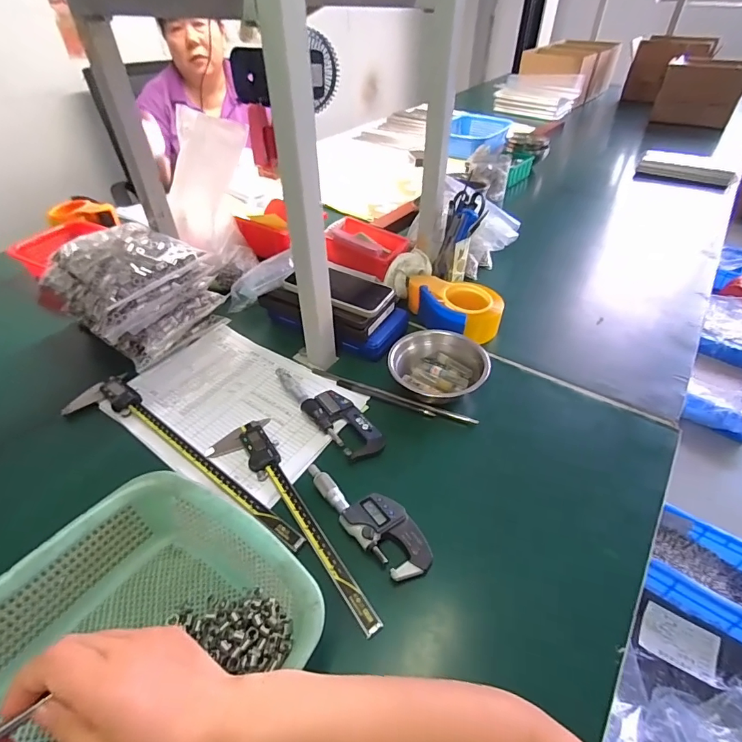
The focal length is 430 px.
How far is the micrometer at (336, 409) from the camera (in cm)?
56.3
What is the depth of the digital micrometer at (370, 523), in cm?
45.6
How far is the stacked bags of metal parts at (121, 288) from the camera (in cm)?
66.5
